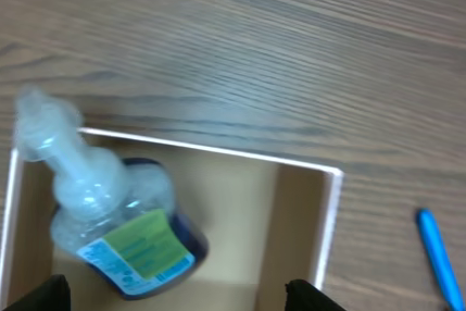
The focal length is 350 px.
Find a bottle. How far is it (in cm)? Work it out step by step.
Location: (118, 225)
Edge pixels: (58, 246), (123, 160)
Span in the image = sqrt((123 - 58)**2 + (246 - 160)**2) = 108 px
Actual span ~ 6.4 cm
Distance = focal length * actual span / span in the image = 350 * 6.4 / 108 = 20.7 cm
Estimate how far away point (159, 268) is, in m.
0.218
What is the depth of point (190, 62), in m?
0.296
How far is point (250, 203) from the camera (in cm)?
30.7
